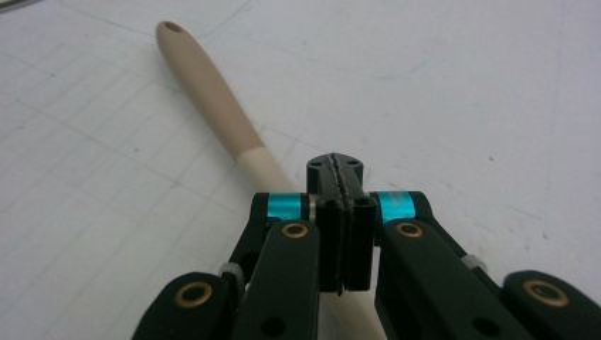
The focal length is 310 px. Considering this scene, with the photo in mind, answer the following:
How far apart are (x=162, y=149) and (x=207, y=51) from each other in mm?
78

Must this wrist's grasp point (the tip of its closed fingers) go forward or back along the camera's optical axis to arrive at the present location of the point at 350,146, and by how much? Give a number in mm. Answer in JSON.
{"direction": "forward", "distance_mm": 41}

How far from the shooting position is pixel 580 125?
0.159 meters

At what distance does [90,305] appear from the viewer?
11.5 centimetres

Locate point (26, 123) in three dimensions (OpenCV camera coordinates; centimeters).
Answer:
(-14.7, -2.5, 16.5)

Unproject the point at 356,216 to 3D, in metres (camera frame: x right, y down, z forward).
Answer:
(0.013, 0.011, 0.071)

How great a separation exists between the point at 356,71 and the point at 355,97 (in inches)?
0.83

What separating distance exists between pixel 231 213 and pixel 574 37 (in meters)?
0.240

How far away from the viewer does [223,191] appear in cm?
14.0

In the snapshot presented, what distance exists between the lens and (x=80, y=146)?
0.156 m

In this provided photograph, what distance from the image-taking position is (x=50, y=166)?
149 mm

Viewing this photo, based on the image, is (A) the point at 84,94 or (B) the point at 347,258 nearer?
(B) the point at 347,258

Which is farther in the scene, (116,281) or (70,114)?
(70,114)

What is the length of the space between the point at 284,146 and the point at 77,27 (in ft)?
0.592

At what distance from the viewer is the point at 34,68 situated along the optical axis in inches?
7.46

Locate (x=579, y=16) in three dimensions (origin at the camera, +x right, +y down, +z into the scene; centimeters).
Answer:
(19.0, -10.5, 21.0)

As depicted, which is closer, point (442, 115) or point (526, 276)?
point (526, 276)

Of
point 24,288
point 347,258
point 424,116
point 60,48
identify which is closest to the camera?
point 347,258

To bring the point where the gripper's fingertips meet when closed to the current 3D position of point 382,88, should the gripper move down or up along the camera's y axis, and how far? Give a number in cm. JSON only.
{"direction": "up", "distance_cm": 5.3}

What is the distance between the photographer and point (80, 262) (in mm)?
124

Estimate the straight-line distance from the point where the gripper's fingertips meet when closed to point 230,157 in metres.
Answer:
0.059

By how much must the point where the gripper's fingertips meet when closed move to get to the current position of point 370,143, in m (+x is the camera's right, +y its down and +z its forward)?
(0.026, -0.019, 0.041)

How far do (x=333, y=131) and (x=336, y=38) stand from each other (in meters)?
0.078

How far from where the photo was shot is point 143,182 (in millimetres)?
144

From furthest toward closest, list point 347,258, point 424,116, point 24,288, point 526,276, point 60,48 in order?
point 60,48 > point 424,116 > point 24,288 > point 347,258 > point 526,276

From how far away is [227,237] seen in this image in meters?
0.129

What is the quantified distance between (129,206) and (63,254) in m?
0.030
